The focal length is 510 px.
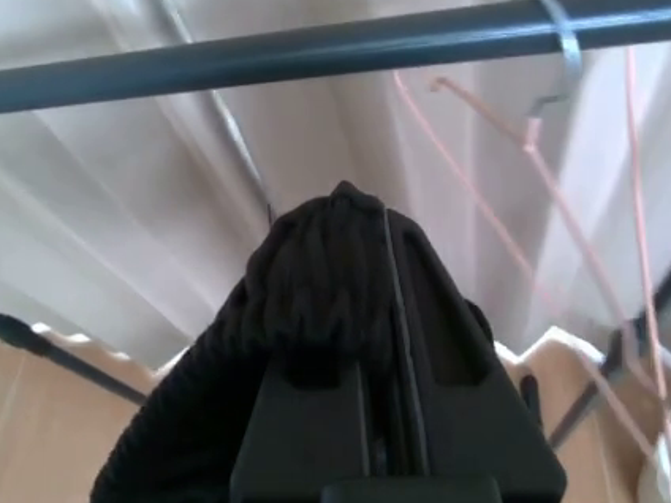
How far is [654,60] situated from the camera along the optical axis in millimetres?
553

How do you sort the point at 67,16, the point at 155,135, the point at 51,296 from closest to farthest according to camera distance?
the point at 67,16
the point at 155,135
the point at 51,296

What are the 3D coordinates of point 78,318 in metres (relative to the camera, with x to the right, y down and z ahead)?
(-0.597, 0.157, 1.176)

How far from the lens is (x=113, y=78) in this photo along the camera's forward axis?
22.1cm

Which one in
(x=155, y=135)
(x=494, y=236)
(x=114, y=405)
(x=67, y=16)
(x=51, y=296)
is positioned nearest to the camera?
(x=67, y=16)

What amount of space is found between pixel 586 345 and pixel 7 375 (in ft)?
5.892

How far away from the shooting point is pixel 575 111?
60.8cm

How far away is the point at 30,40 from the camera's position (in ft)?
1.749

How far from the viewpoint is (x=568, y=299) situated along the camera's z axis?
1102 mm

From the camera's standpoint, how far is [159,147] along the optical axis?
682 mm

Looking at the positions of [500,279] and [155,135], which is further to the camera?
[500,279]

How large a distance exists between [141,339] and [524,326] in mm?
930

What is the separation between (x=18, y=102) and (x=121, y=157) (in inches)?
19.51

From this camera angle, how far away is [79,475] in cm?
145.5

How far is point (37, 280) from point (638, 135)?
3.543ft

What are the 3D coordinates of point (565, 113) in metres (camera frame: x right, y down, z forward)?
(0.276, -0.165, 0.612)

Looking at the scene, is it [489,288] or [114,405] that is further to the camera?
[114,405]

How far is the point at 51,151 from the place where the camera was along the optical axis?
0.685 m

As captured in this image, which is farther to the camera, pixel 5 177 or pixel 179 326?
pixel 179 326

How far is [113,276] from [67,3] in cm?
61.5

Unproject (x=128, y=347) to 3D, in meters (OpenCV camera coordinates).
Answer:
(-0.541, 0.253, 1.333)

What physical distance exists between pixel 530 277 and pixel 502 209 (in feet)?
0.794

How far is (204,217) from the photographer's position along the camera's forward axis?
838mm
